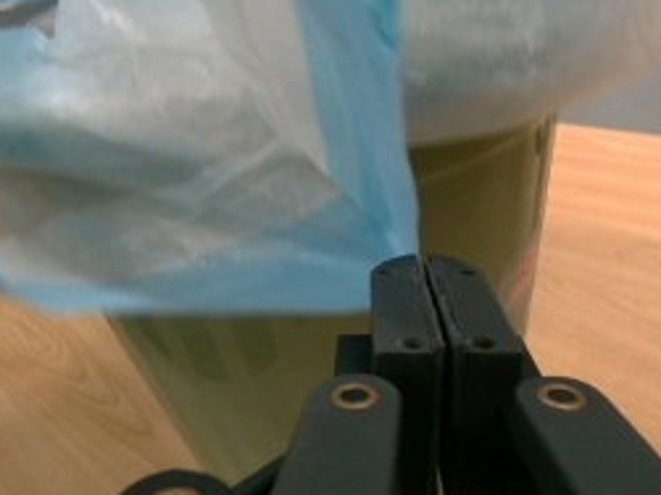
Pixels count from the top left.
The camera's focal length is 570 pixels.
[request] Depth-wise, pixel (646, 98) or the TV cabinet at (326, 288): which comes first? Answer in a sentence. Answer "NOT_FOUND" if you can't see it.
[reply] NOT_FOUND
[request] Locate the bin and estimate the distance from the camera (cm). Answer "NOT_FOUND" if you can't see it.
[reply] (483, 193), 17 cm
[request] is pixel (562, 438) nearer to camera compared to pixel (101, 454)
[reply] yes
